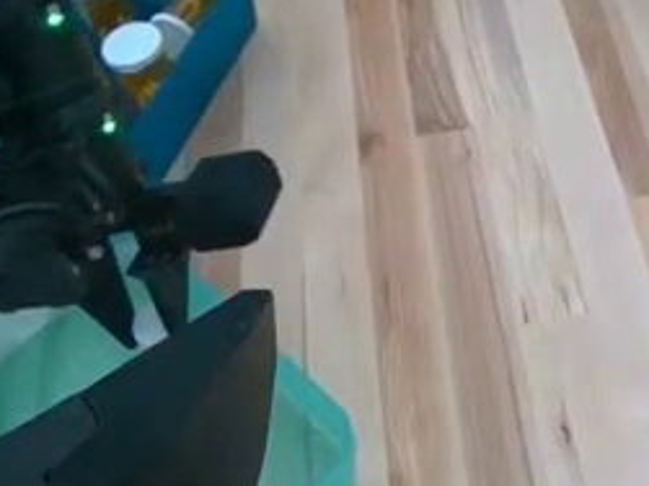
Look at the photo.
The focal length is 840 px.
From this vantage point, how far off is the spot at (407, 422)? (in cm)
Somewhere near 50 centimetres.
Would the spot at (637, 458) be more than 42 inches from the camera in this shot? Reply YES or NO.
NO.
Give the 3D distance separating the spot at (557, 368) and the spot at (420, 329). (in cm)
Straight line: 9 centimetres.
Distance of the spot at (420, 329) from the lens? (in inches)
It's about 21 inches away.
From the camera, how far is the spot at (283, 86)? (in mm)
About 677 millimetres.
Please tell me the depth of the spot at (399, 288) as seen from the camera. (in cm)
Its depth is about 55 centimetres.
